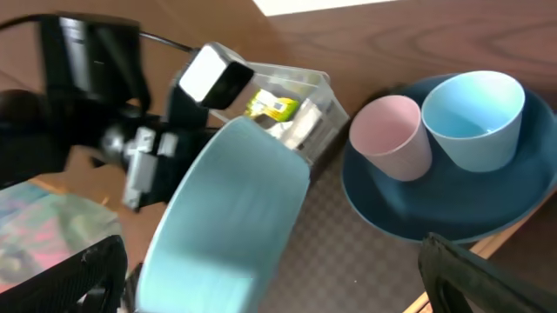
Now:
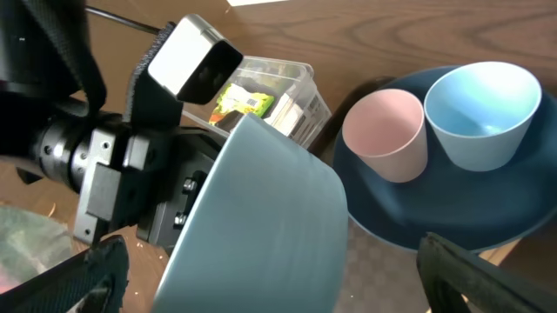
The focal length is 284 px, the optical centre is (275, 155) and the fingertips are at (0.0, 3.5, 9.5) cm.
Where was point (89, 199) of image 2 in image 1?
[133, 177]
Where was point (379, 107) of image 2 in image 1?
[383, 111]
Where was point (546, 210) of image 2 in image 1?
[536, 205]
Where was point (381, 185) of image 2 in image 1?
[388, 183]
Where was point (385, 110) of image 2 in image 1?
[388, 114]
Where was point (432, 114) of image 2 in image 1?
[429, 118]
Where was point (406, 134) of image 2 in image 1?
[405, 135]
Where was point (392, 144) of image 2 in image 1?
[392, 145]
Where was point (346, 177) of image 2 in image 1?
[355, 175]
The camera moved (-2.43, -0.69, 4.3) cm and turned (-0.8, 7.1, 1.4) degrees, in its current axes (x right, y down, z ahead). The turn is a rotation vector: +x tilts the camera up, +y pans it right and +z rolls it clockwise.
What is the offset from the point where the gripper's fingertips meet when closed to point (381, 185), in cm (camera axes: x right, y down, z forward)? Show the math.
Same point in image 1: (388, 183)
Lens distortion: small
Corrected for the turn = (388, 183) rotated by (0.8, -7.1, -1.4) degrees = (349, 176)
Disparity in x = 349 - 381 = -32 px
Pixels from centre = 349 - 275 = 74 px
Depth = (focal length × move right - pixels from centre × move ahead) / disparity = (284 × (-2.43) - 74 × 4.3) / (-32) = (-690.12 - 318.2) / (-32) = -1008.32 / (-32) = 31.5 cm
Right of the camera = (x - centre x) × depth / focal length = (381 - 275) × 31.5 / 284 = 11.8 cm
Down from the camera = (y - centre y) × depth / focal length = (185 - 155) × 31.5 / 284 = 3.3 cm
From the fingertips = (right, down, depth) - fingertips = (11.8, 3.3, 31.5) - (0.0, 3.5, 9.5) = (11.8, -0.2, 22.0) cm
Between the fingers? no
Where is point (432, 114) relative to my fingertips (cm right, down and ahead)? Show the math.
Same point in image 1: (429, 118)
Lens distortion: small
Corrected for the turn = (429, 118) rotated by (0.8, -7.1, -1.4) degrees = (385, 113)
Disparity in x = 385 - 432 = -47 px
Pixels from centre = 385 - 275 = 110 px
Depth = (focal length × move right - pixels from centre × move ahead) / disparity = (284 × (-2.43) - 110 × 4.3) / (-47) = (-690.12 - 473) / (-47) = -1163.12 / (-47) = 24.7 cm
Right of the camera = (x - centre x) × depth / focal length = (432 - 275) × 24.7 / 284 = 13.7 cm
Down from the camera = (y - centre y) × depth / focal length = (114 - 155) × 24.7 / 284 = -3.6 cm
From the fingertips = (right, down, depth) - fingertips = (13.7, -3.6, 24.7) - (0.0, 3.5, 9.5) = (13.7, -7.1, 15.2) cm
Between the fingers? no
